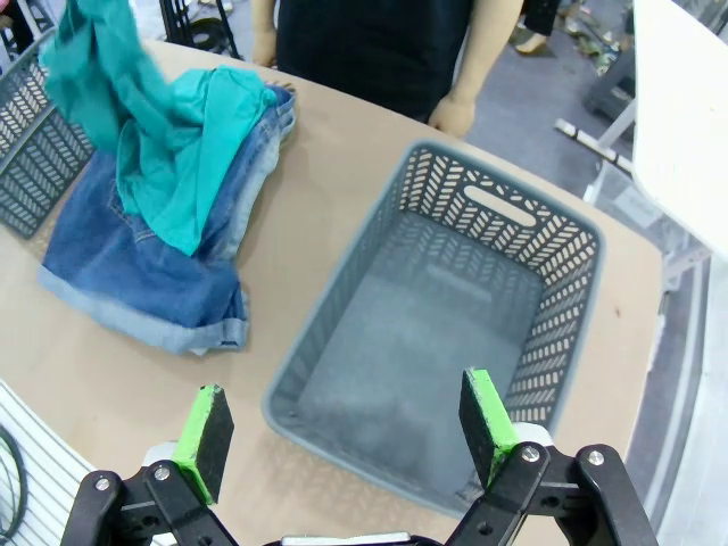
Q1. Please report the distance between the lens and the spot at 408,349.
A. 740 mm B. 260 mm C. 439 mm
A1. C

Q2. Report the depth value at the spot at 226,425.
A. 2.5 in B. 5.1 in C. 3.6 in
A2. B

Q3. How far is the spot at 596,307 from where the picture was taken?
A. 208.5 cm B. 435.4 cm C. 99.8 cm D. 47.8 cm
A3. D

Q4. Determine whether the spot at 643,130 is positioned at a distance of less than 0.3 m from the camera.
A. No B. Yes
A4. A

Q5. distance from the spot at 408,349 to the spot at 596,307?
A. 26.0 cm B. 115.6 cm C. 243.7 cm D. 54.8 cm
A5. A

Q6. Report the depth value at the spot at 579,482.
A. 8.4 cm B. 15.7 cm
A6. A

